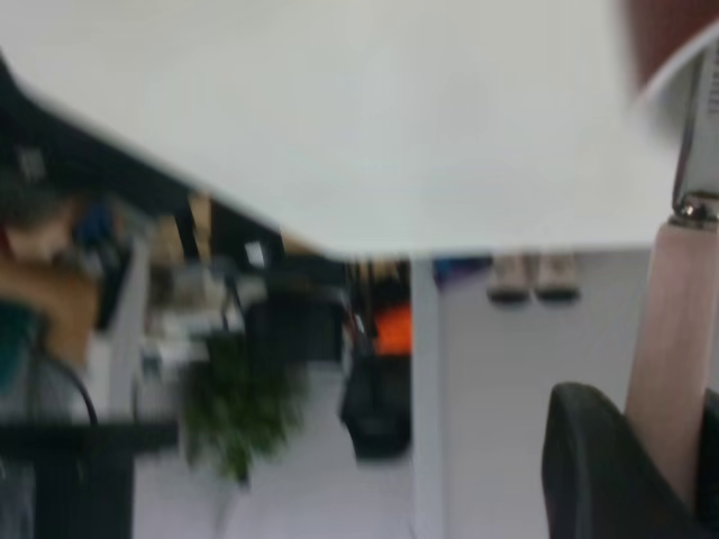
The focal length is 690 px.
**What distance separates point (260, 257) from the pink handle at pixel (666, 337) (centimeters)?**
129.5 centimeters

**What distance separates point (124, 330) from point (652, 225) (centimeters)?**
161.5 centimeters

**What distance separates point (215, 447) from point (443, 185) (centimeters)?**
450.9 centimeters

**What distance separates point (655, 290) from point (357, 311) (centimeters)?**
278.1 centimeters

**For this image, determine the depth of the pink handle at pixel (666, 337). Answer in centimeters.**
10.7 centimeters

